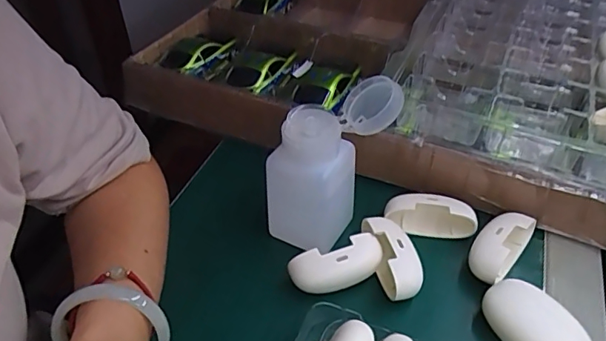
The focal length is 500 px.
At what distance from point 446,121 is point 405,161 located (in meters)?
0.048

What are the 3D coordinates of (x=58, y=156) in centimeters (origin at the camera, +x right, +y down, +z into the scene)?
(-14.7, -0.8, 30.0)

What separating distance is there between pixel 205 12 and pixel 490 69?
0.349 m

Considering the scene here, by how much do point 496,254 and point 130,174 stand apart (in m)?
0.272

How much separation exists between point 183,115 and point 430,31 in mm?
260

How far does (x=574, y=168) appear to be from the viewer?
1.227 ft

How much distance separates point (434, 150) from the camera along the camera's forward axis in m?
0.396

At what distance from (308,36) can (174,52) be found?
5.86 inches

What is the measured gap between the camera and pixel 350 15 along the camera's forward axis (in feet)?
2.268

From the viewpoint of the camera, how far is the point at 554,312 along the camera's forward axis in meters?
0.314

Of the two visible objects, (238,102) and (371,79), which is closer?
(371,79)

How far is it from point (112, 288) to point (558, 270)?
33.9 cm

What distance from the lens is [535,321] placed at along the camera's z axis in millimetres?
310

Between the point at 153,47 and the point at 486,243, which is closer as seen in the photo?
the point at 486,243

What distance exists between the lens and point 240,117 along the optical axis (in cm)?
47.1

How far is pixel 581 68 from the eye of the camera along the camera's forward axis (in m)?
0.443

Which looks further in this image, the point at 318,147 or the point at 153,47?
the point at 153,47

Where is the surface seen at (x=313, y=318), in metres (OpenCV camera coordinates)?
(0.007, 0.095, 0.322)

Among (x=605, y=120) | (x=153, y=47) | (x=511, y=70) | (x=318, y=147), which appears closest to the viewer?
(x=318, y=147)

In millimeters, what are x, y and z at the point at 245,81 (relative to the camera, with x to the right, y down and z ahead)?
(-58, -89, 504)

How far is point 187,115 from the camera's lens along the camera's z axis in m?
0.502

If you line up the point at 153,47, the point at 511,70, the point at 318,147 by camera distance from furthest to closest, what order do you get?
the point at 153,47 → the point at 511,70 → the point at 318,147

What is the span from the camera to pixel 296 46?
0.568 metres
